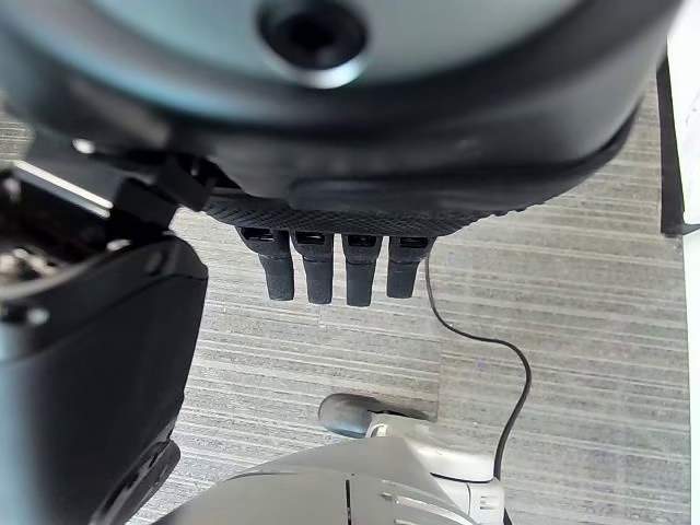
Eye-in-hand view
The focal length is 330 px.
Compared with the spot at <584, 451>, is the spot at <468, 193> closer to the camera? Answer yes or no.
Answer:
yes
The spot at <538, 486> and the spot at <107, 350>: which is further from the camera?
Answer:
the spot at <538, 486>
What's the camera's distance to the spot at <194, 286>, in inches?
Answer:
2.4 inches
Determine whether the spot at <278, 144> or the spot at <279, 397> is closer to the camera.
Answer:
the spot at <278, 144>
